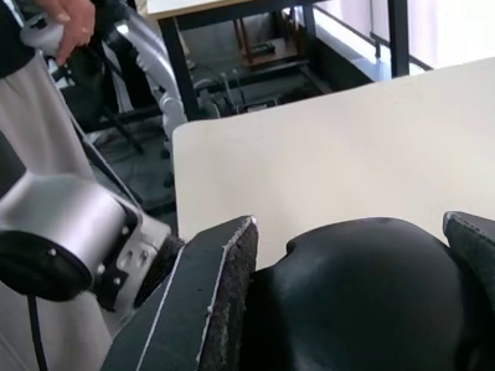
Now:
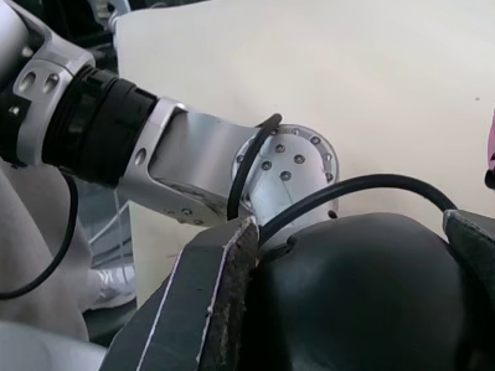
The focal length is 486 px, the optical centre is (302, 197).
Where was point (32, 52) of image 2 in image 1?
[129, 231]
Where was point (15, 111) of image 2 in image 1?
[117, 281]
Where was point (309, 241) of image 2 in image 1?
on the gripper
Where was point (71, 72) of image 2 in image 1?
[156, 248]
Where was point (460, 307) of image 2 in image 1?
on the gripper
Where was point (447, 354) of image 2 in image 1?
on the gripper
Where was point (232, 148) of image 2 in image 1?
hidden
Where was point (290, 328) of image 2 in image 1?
on the gripper
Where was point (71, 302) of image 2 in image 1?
out of view
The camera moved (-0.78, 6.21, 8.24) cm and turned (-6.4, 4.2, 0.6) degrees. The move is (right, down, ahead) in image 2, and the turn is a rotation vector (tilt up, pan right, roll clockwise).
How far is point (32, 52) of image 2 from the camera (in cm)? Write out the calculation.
Same point in image 1: (129, 231)
Lens distortion: small
Corrected for the turn = (129, 231) rotated by (6.4, -4.2, -0.6) degrees = (88, 179)
Shift in y = 179 - 52 = 127 px
Pixels from centre = 179 - 197 = -18 px
Depth = (focal length * move down - pixels from centre * move ahead) / shift = (486 * 6.21 - (-18) * 8.24) / 127 = (3018.06 - (-148.32)) / 127 = 3166.38 / 127 = 24.9 cm
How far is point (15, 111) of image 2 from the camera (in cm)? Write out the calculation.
Same point in image 1: (117, 281)
Lens distortion: small
Corrected for the turn = (117, 281) rotated by (6.4, -4.2, -0.6) degrees = (78, 230)
Shift in y = 230 - 111 = 119 px
Pixels from centre = 230 - 197 = 33 px
Depth = (focal length * move down - pixels from centre * move ahead) / shift = (486 * 6.21 - 33 * 8.24) / 119 = (3018.06 - 271.92) / 119 = 2746.14 / 119 = 23.1 cm
